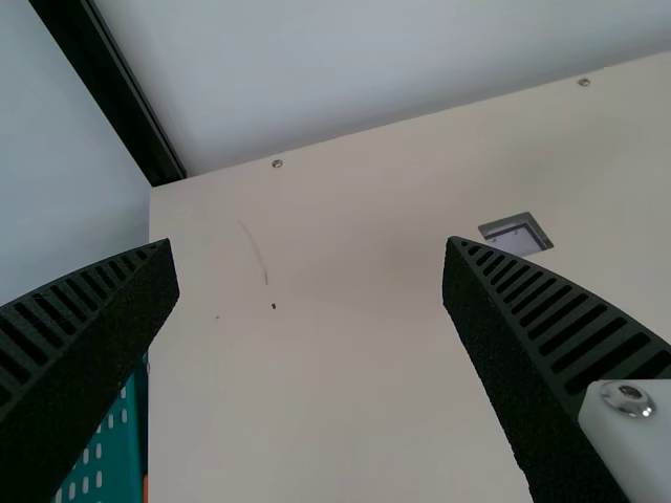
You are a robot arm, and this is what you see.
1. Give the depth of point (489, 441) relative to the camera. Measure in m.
0.318
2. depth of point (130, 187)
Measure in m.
0.574
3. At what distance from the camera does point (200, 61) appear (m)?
0.467
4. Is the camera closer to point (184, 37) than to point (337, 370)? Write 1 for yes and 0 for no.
0
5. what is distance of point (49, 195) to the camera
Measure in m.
0.551
